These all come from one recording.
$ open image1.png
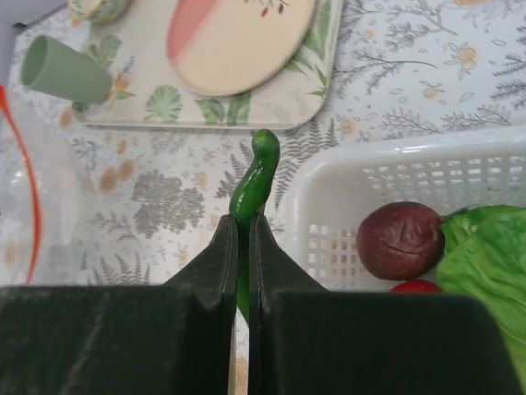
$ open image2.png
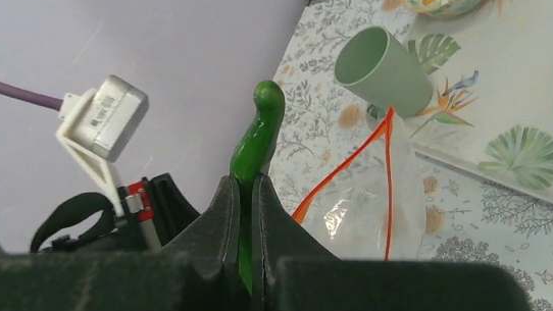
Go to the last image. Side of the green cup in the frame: right.
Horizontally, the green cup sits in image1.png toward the left.
